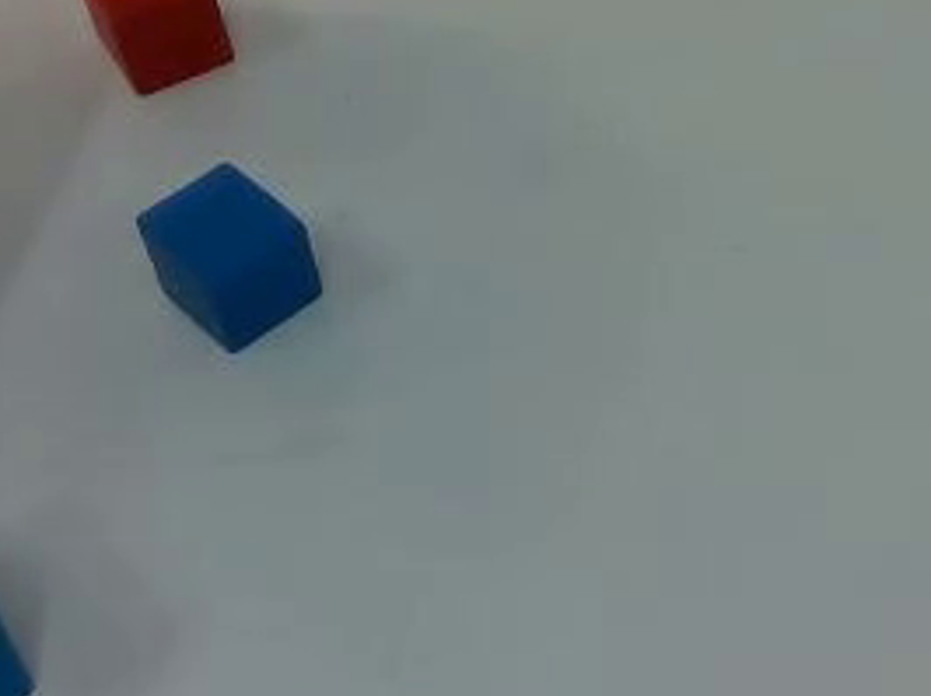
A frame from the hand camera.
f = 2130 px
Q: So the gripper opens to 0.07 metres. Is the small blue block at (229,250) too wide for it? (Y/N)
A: N
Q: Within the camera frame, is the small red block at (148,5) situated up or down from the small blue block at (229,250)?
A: up
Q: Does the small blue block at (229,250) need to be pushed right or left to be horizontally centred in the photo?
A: right
